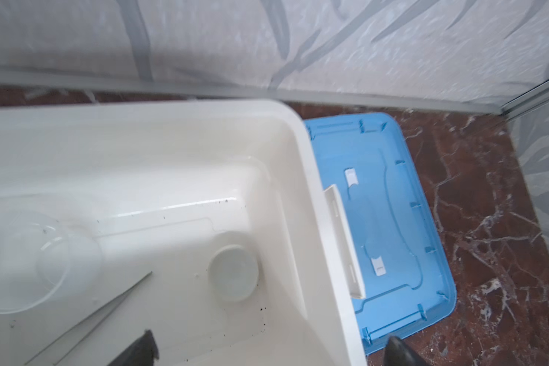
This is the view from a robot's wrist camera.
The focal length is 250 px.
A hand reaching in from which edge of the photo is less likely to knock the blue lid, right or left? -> left
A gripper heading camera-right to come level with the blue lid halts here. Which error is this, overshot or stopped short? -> stopped short
